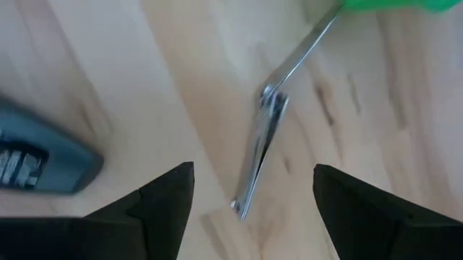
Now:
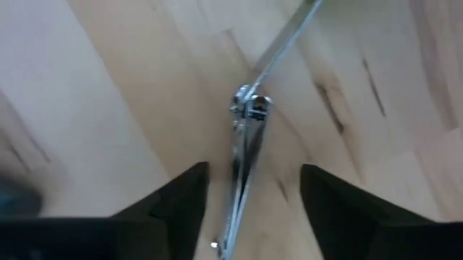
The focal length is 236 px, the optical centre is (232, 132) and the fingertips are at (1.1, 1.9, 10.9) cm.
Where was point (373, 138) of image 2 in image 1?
[352, 131]
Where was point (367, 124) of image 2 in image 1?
[348, 120]
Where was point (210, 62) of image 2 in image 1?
[243, 66]
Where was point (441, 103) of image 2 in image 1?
[396, 110]
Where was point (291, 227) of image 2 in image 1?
[292, 194]
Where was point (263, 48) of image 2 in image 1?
[281, 60]
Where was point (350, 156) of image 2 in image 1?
[336, 143]
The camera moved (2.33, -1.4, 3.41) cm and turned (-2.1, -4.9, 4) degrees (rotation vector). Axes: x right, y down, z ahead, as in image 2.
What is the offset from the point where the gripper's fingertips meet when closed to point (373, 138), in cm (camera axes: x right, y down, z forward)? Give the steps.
Same point in image 1: (352, 131)
Lens distortion: small
Without the rotation = (352, 131) rotated by (2.1, 4.9, -4) degrees = (378, 113)
Parallax in y = 113 - 138 = -25 px
Pixels from centre = 113 - 132 = -19 px
Depth = (focal length * move down - pixels from centre * move ahead) / parallax = (236 * (-1.4) - (-19) * 3.41) / (-25) = (-330.4 - (-64.79)) / (-25) = -265.61 / (-25) = 10.6 cm
Right of the camera = (x - centre x) * depth / focal length = (373 - 232) * 10.6 / 236 = 6.3 cm
Down from the camera = (y - centre y) * depth / focal length = (138 - 132) * 10.6 / 236 = 0.3 cm
Offset = (right, down, depth) - fingertips = (6.3, 0.3, 10.6) - (1.1, 1.9, 10.9) = (5.2, -1.6, -0.3) cm
Between the fingers? no
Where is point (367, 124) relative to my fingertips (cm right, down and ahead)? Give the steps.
Same point in image 1: (348, 120)
Lens distortion: small
Without the rotation = (348, 120) rotated by (2.1, 4.9, -4) degrees = (373, 101)
Parallax in y = 101 - 124 = -23 px
Pixels from centre = 101 - 132 = -31 px
Depth = (focal length * move down - pixels from centre * move ahead) / parallax = (236 * (-1.4) - (-31) * 3.41) / (-23) = (-330.4 - (-105.71)) / (-23) = -224.69 / (-23) = 9.8 cm
Right of the camera = (x - centre x) * depth / focal length = (367 - 232) * 9.8 / 236 = 5.6 cm
Down from the camera = (y - centre y) * depth / focal length = (124 - 132) * 9.8 / 236 = -0.3 cm
Offset = (right, down, depth) - fingertips = (5.6, -0.3, 9.8) - (1.1, 1.9, 10.9) = (4.5, -2.2, -1.1) cm
Between the fingers? no
